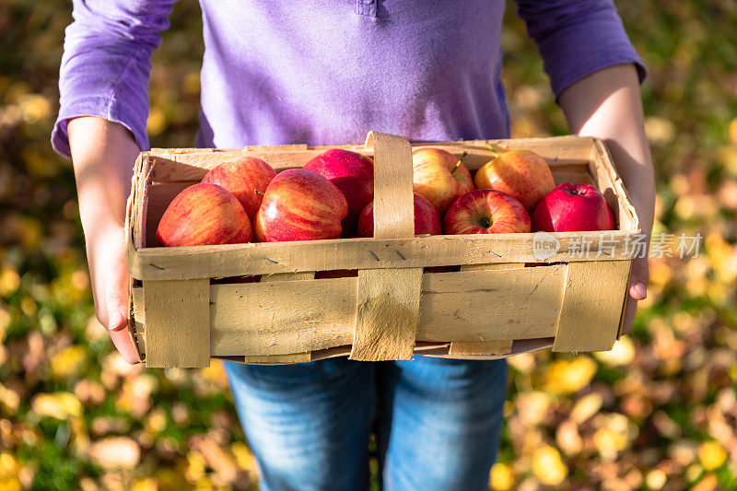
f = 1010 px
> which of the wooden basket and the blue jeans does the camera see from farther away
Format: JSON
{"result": "blue jeans"}
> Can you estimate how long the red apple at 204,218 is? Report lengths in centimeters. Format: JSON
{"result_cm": 7.0}
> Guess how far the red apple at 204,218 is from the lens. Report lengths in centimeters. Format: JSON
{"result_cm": 78.8}
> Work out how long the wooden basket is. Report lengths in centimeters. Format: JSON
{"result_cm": 39.6}
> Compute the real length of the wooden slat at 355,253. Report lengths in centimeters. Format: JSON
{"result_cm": 38.5}
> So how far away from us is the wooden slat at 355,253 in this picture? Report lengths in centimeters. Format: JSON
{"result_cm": 77.4}
